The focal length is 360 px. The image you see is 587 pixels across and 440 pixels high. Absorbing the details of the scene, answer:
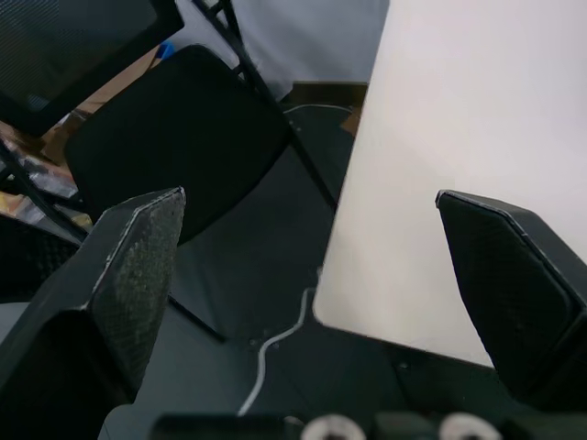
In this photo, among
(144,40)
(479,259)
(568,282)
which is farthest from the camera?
(144,40)

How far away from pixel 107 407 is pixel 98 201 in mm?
831

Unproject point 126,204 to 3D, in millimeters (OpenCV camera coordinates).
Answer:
(-37, -3, 80)

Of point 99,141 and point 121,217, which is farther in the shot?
point 99,141

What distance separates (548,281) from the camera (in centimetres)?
6.2

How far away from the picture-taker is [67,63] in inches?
29.76

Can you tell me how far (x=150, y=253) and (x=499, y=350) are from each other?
0.077m

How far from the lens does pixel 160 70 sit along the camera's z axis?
3.002ft

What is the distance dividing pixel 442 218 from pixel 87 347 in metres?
0.090

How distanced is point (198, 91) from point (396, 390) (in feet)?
2.688

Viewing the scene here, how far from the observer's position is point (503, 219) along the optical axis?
74 mm

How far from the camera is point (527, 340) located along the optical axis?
0.067 m

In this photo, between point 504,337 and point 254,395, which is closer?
point 504,337

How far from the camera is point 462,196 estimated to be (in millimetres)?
91

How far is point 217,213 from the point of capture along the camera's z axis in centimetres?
71.2

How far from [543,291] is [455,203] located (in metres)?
0.035

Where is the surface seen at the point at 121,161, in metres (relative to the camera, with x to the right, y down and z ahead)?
(-0.392, -0.130, 0.818)

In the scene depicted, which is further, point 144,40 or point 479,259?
point 144,40

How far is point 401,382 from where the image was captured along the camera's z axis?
80.0 centimetres

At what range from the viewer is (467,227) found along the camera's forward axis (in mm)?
87

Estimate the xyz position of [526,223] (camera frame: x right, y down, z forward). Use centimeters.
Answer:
(4.7, 0.1, 7.2)

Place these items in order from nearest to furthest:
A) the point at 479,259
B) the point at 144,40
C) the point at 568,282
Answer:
the point at 568,282
the point at 479,259
the point at 144,40

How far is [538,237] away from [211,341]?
1.026m
